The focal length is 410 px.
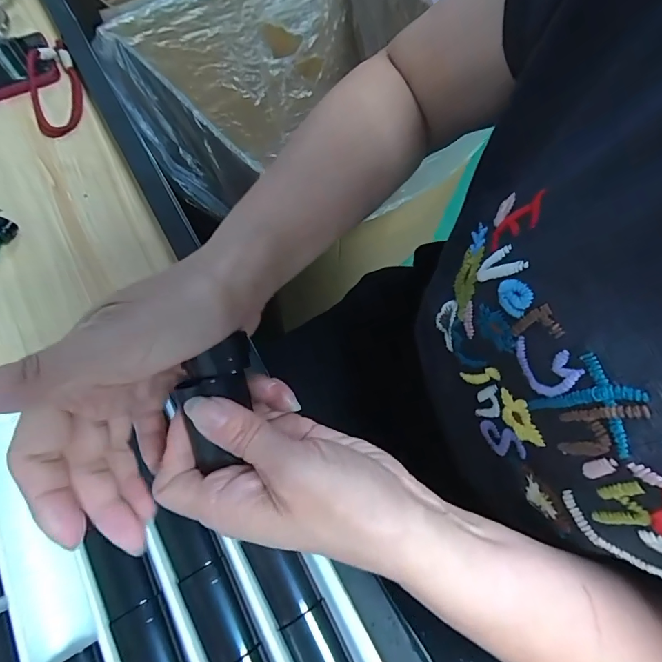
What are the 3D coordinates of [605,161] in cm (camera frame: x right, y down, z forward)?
(12.0, -7.4, 17.7)

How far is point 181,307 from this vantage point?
0.175 m

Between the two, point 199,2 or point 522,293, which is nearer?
point 522,293

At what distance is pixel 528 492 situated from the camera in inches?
9.80

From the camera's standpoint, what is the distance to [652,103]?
16.1 centimetres

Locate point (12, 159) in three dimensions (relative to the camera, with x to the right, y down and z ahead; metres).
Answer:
(-0.336, -0.180, 0.426)

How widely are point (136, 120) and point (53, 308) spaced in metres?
0.360

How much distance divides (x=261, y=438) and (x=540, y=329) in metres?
0.147

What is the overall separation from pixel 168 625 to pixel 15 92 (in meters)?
0.567

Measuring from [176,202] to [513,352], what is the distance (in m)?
0.343

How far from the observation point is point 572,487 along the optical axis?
0.673 feet

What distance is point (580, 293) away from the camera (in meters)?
0.185

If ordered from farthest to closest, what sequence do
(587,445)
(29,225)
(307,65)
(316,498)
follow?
(307,65) → (29,225) → (587,445) → (316,498)

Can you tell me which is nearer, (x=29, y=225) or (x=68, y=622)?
(x=68, y=622)

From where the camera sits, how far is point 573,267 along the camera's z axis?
185 millimetres

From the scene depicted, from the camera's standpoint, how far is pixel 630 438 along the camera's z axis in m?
0.173

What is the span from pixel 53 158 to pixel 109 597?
41.5 centimetres

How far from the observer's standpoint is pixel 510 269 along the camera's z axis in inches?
8.53

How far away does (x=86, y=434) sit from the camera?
198 millimetres

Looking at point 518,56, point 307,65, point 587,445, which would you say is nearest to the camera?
point 587,445

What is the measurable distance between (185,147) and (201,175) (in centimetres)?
4.3

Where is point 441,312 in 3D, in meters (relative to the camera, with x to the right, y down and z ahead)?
(0.086, -0.014, 0.316)

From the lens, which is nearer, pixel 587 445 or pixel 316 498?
pixel 316 498
